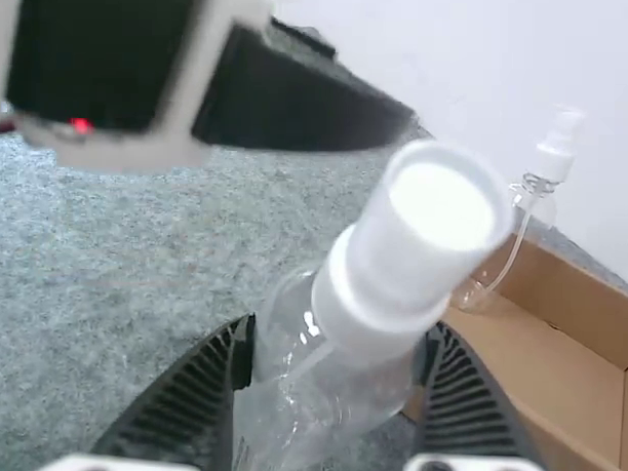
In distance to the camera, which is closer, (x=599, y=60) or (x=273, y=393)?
(x=273, y=393)

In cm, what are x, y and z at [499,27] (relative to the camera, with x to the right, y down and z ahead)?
(19.3, -21.7, 48.5)

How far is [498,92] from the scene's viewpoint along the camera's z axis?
50.7 cm

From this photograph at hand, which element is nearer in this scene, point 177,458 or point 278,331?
point 177,458

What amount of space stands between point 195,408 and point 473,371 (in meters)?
0.06

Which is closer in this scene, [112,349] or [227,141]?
[227,141]

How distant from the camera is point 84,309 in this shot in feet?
0.80

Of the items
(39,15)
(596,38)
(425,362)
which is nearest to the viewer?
(39,15)

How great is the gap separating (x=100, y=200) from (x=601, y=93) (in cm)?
44.0

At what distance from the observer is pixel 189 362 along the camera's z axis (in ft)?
0.34

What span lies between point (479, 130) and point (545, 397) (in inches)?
13.03

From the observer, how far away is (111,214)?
30.0 centimetres

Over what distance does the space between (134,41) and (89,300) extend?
21.1 centimetres

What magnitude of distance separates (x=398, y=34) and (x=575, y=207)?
29.1 centimetres

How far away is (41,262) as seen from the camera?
0.26 metres

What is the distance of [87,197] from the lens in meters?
0.31

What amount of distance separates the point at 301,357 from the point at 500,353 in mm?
241

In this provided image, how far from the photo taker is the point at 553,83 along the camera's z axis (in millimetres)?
463

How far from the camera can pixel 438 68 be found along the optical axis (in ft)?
1.81

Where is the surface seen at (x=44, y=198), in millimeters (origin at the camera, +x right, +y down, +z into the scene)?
(-171, -23, 297)

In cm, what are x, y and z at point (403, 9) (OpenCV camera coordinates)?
(10.8, -27.2, 56.0)

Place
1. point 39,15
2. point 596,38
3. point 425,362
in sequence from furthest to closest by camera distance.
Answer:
point 596,38 → point 425,362 → point 39,15

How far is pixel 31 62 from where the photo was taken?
0.07m
